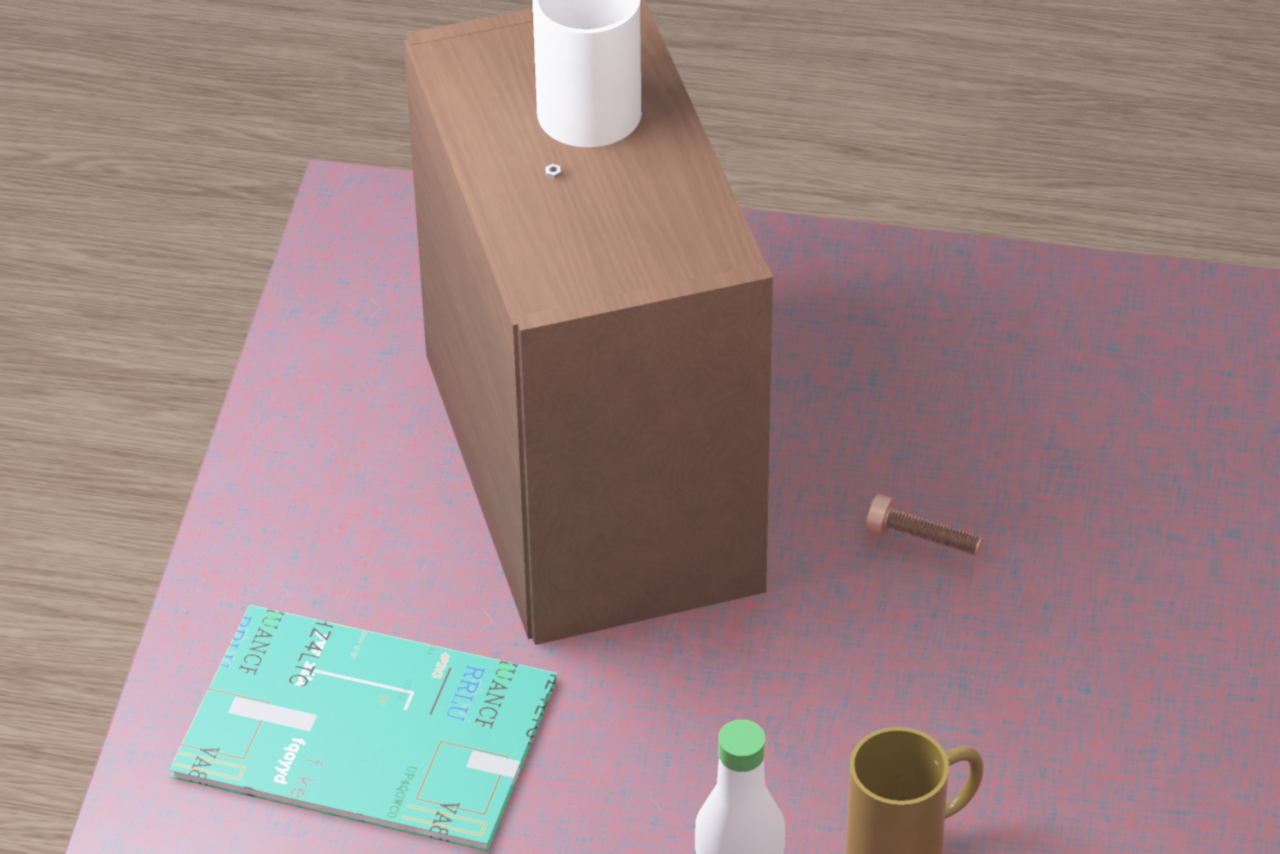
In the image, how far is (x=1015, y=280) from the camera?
3.104 m

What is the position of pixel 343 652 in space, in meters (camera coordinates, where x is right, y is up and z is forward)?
(-0.220, -0.167, 2.823)

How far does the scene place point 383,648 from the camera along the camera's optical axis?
2825 millimetres

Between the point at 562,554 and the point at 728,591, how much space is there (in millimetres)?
152

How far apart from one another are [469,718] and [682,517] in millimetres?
214

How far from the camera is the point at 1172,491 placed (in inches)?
115.75

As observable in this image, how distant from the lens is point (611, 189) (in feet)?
8.854

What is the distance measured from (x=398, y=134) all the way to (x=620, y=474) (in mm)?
1667

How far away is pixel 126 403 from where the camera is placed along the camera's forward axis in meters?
4.045

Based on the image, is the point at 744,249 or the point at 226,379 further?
the point at 226,379

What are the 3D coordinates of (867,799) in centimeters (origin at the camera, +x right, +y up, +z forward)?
(15.6, -25.6, 261.3)

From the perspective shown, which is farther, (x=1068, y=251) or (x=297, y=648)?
(x=1068, y=251)

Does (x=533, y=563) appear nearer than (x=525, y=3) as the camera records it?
Yes

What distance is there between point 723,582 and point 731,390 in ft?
0.669

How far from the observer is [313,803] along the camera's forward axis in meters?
2.726

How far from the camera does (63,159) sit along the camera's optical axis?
4314mm

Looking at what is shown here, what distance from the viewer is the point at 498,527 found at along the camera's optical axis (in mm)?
2867
